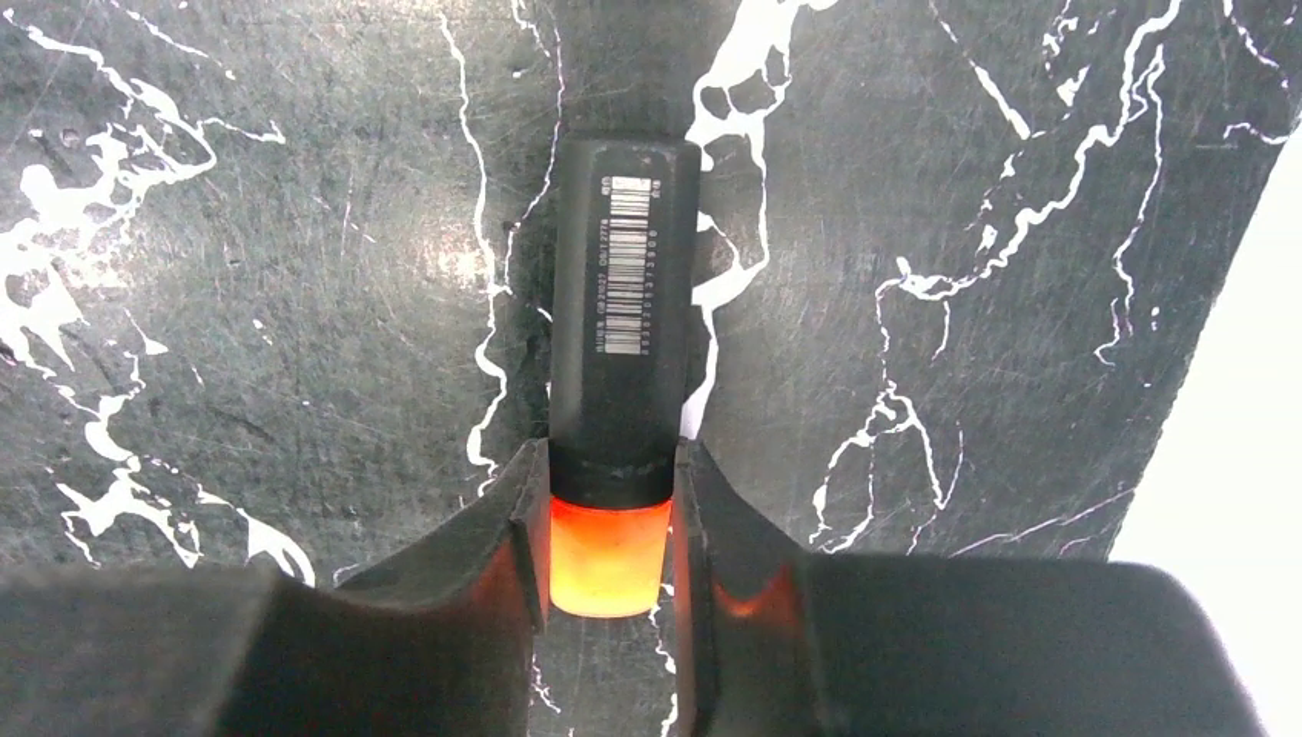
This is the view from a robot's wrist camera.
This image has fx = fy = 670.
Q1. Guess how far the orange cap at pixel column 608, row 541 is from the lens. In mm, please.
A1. 140 millimeters

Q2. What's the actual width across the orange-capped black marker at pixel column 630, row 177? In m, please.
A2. 0.026 meters

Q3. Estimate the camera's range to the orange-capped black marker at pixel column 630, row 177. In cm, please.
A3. 11.5 centimeters

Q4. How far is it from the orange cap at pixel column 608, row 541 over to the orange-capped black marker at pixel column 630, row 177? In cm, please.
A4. 7.4 centimeters

